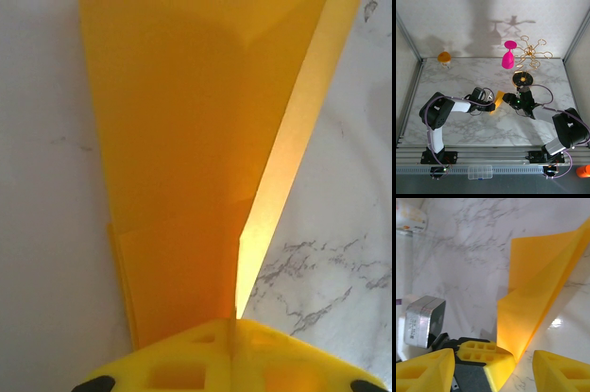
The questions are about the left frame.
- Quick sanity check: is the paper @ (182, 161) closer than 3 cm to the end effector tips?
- no
